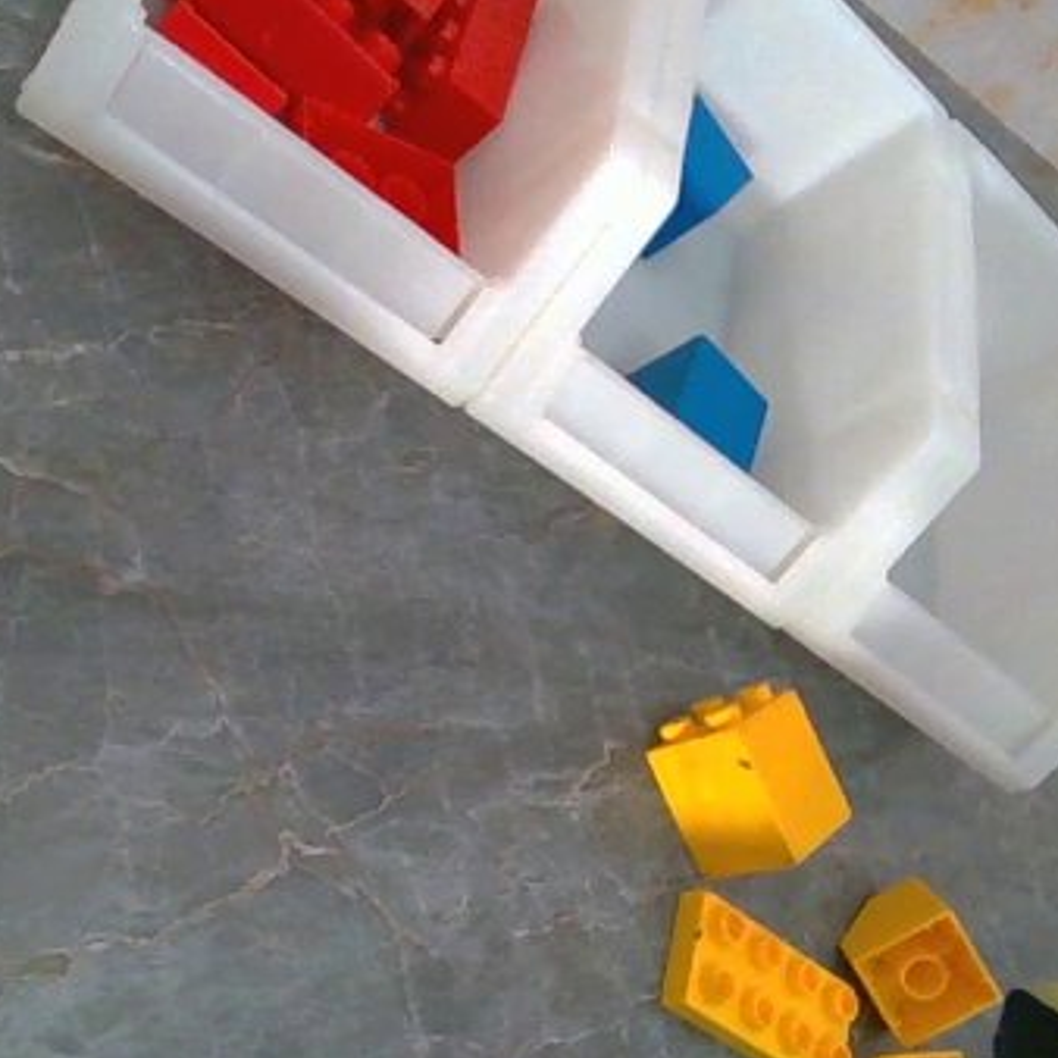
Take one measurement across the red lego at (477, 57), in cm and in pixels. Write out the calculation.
Real size ≈ 2.7 cm
Edge pixels: (426, 31), (513, 75)
Size in the image = √((513 − 426)² + (75 − 31)²) = 97 px
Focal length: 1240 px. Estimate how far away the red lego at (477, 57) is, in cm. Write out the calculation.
Depth = focal length × real size ÷ size in the image = 1240 × 2.7 ÷ 97 = 34.5 cm
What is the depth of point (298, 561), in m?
0.290
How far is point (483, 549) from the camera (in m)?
0.327
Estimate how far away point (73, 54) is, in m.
0.245
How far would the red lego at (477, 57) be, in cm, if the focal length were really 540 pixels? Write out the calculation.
Depth = focal length × real size ÷ size in the image = 540 × 2.7 ÷ 97 = 15.0 cm
